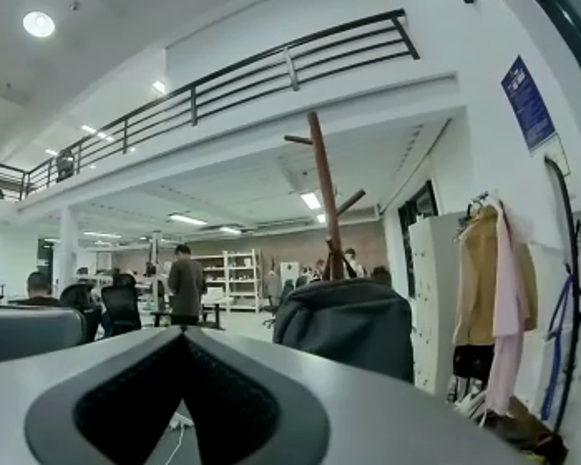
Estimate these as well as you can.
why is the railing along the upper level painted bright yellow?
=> it's not yellow, it's black.
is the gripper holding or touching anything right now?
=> no, the gripper doesn't seem to be holding anything.
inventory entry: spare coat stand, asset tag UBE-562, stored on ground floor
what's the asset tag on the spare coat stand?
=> the asset tag is UBE-562.
Give the 3D distance separating pixel (105, 93) and the spot at (349, 323).
=> 5.89 meters
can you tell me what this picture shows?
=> it's a wide view of an open workspace with an upper level, people and office chairs in the background, shelves, a wooden coat stand and clothes hanging on the right.
